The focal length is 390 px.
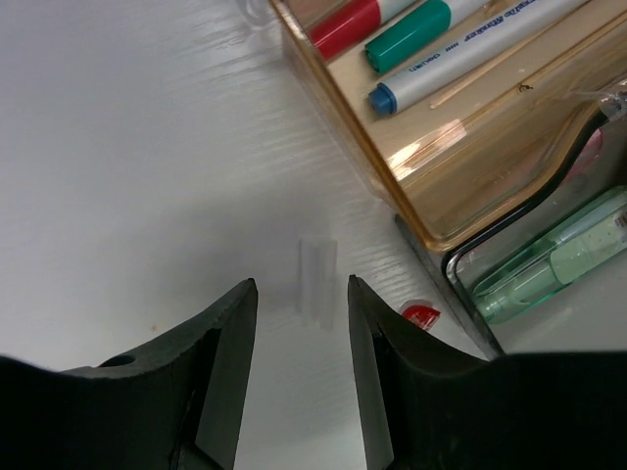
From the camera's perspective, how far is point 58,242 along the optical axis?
156mm

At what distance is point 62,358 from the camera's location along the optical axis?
0.169 m

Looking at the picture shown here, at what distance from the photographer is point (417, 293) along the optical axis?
0.586 feet

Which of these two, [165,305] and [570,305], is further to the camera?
[570,305]

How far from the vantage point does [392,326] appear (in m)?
0.096

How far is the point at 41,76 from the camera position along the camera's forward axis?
0.459 feet

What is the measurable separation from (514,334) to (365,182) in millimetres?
109

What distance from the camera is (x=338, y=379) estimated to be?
0.612 ft

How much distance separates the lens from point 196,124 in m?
0.150

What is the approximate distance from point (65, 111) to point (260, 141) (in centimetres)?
7.3

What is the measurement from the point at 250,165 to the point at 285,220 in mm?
27

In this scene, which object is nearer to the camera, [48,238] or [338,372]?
[48,238]

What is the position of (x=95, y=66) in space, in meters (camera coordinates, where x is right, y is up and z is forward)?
(-0.081, 0.063, 0.141)

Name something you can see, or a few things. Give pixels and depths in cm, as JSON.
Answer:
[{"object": "table", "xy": [119, 147], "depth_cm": 14.9}, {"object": "box", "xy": [392, 187], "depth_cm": 9.9}]

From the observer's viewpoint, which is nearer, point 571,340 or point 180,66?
point 180,66

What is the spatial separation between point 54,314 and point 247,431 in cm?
10.3

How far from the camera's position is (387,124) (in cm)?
14.7

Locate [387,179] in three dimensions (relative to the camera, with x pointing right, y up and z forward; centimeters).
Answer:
(1.8, 1.5, 9.9)
